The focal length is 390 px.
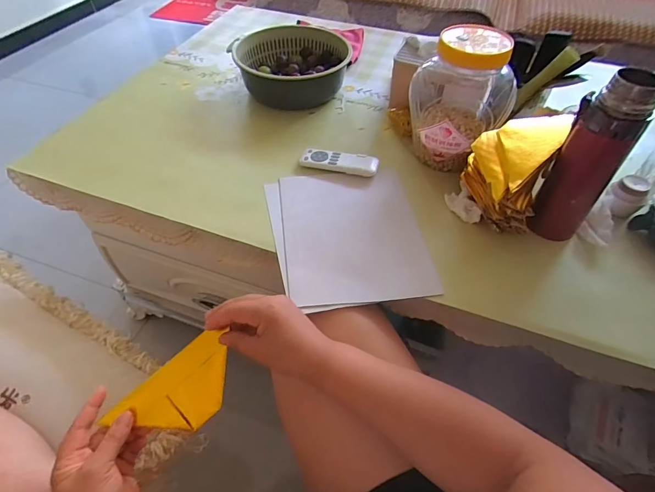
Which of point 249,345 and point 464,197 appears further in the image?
point 464,197

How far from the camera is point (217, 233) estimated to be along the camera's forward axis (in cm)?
55.0

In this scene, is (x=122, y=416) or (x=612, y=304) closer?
(x=122, y=416)

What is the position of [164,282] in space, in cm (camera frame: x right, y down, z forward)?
(-34.1, 7.6, 80.5)

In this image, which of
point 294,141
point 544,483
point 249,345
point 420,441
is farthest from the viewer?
point 294,141

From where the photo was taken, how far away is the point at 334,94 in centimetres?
77.5

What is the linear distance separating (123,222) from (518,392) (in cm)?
80.7

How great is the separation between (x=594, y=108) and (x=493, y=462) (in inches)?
15.08

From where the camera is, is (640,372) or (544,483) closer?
(544,483)

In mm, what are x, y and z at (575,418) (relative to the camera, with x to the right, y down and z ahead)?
(445, 309, 692)

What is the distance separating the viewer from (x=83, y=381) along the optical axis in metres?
0.547

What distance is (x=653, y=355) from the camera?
1.595 ft

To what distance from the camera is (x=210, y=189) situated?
1.985 feet

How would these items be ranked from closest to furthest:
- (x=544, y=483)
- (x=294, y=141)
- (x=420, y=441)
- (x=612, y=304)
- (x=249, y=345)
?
(x=544, y=483), (x=420, y=441), (x=249, y=345), (x=612, y=304), (x=294, y=141)

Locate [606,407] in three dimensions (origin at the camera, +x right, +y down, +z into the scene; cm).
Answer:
(50.2, 29.0, 69.3)

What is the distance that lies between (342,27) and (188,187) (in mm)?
649

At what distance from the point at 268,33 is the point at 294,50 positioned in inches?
2.46

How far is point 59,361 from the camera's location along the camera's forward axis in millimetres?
556

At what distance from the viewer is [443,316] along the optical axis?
49.6 cm

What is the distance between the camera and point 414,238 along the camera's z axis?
1.729 feet

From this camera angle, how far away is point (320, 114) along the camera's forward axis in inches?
29.24

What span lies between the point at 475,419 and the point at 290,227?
33.0 cm

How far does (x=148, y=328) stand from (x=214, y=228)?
0.581 metres
